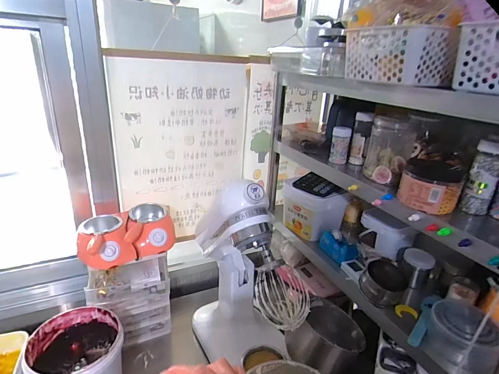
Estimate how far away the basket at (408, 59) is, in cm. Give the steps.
Opposite edges: (345, 50), (456, 58)
True size ≈ 21.0 cm
Size in pixels = sqrt((456 - 345)^2 + (58 - 50)^2) = 111 px
Focal length ≈ 310 px
Depth = focal length * true size / size in pixels = 310 * 21.0 / 111 = 58.6 cm
